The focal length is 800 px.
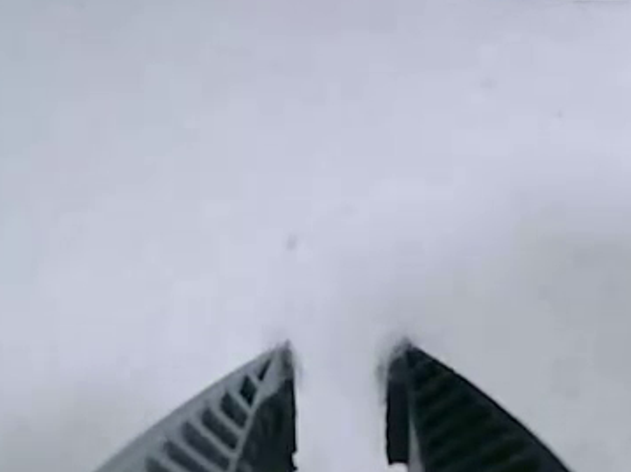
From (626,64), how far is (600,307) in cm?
11.2

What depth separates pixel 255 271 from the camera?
10.13 inches

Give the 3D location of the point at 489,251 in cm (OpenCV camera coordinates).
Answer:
(5.6, 0.5, 25.9)

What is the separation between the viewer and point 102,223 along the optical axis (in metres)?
0.270

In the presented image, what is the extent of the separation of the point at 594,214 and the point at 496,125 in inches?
1.94

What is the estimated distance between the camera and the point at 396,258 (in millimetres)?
258

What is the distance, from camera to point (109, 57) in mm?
317

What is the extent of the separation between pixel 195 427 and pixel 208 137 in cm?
18.8

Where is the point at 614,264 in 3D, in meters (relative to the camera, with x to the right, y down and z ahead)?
(0.095, 0.009, 0.256)

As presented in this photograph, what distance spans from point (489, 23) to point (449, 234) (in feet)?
0.353

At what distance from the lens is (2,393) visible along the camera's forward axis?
0.235 meters

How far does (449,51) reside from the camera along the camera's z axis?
1.026 ft

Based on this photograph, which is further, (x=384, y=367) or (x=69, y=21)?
(x=69, y=21)

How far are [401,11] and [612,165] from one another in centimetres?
10.9

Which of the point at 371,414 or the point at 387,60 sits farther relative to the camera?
the point at 387,60

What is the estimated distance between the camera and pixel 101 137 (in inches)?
11.54

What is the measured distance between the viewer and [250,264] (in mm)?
259

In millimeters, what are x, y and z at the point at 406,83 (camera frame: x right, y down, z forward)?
(35, -59, 303)

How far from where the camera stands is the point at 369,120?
29.3 cm

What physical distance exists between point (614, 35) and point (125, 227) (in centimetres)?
20.4
